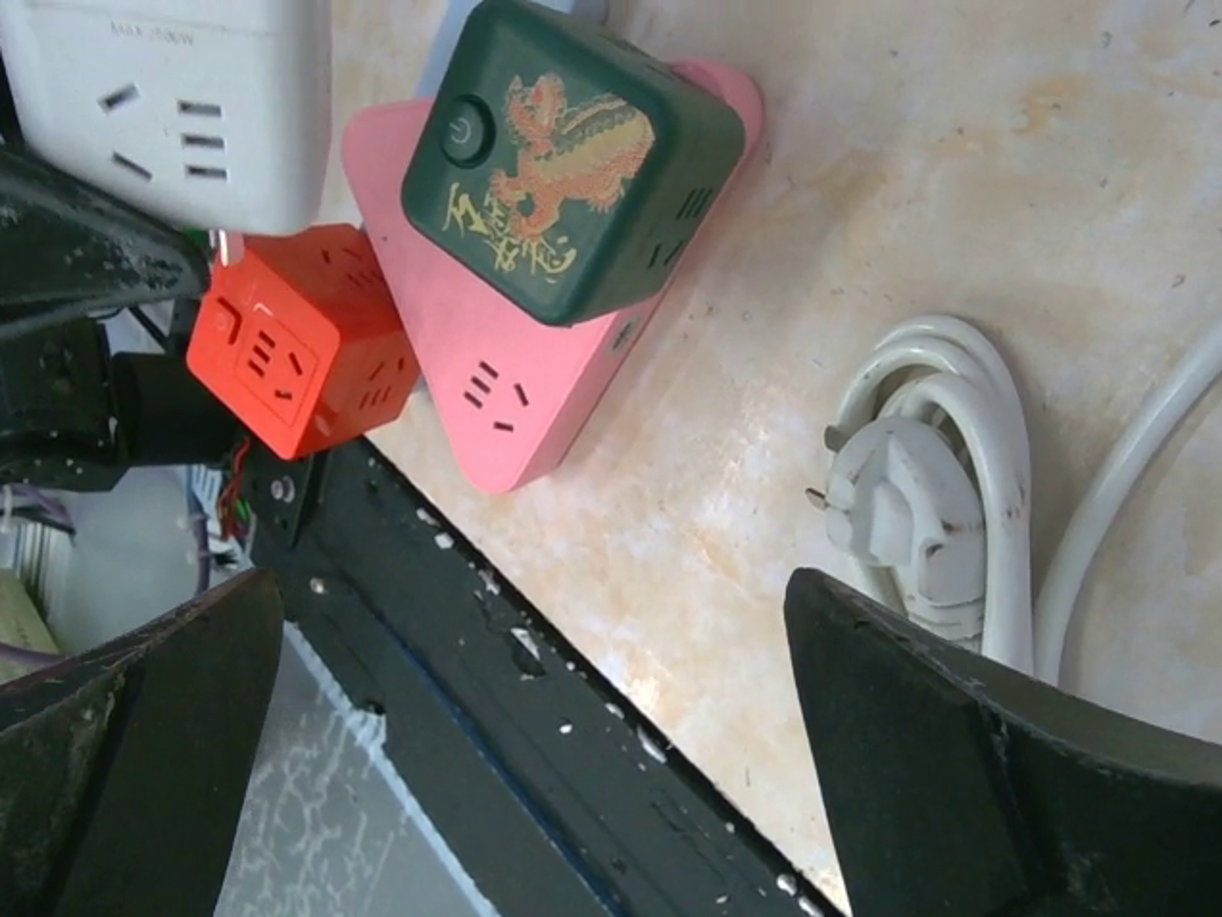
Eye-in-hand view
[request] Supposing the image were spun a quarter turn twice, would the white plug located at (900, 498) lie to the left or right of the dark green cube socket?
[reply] Left
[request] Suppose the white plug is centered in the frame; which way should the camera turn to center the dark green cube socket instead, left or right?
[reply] Left
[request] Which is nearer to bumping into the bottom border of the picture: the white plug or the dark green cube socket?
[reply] The white plug
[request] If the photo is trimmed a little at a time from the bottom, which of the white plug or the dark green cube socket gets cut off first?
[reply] The white plug
